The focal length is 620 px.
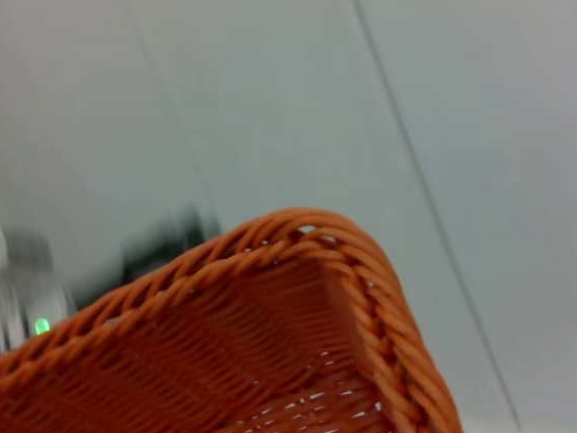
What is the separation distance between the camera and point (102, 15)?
81.6 cm

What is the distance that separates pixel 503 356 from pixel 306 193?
0.262 meters

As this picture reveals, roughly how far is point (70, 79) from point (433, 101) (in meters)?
0.603

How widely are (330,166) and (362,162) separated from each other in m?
0.042

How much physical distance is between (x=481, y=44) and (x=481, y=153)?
9.0cm

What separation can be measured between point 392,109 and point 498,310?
0.697 feet

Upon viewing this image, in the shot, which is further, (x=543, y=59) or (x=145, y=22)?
(x=145, y=22)

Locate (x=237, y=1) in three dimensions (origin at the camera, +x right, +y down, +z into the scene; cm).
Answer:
(-5.3, -22.3, 65.0)

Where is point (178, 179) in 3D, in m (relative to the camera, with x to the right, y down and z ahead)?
(-0.149, -0.050, 0.842)

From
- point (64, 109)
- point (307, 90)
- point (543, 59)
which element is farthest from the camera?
point (64, 109)

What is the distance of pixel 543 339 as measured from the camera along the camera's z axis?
56.1 centimetres

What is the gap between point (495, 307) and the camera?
1.909ft

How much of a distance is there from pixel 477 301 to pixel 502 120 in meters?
0.182

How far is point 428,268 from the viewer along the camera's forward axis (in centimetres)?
61.7

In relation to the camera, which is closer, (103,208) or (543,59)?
(543,59)

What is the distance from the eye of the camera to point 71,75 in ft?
3.025

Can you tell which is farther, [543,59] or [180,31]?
[180,31]

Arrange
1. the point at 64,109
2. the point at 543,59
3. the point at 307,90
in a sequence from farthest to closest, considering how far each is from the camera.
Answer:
the point at 64,109 → the point at 307,90 → the point at 543,59

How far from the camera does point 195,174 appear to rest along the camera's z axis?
0.813m

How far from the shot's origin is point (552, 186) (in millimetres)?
497

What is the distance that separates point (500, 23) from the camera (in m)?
0.474

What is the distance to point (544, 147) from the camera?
1.605 ft

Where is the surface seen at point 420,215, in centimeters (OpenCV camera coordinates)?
(12.7, -0.1, 59.6)
